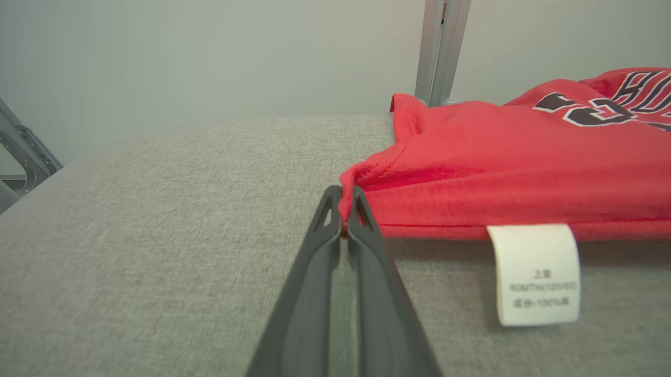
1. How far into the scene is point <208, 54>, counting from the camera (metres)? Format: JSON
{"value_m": 0.490}
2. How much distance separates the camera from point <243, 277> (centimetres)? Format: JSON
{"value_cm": 11.2}
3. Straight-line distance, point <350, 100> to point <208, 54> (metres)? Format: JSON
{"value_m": 0.291}
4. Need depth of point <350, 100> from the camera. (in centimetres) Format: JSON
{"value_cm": 53.9}
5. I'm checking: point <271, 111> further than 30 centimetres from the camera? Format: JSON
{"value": true}
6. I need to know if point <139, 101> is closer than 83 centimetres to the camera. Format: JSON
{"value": true}
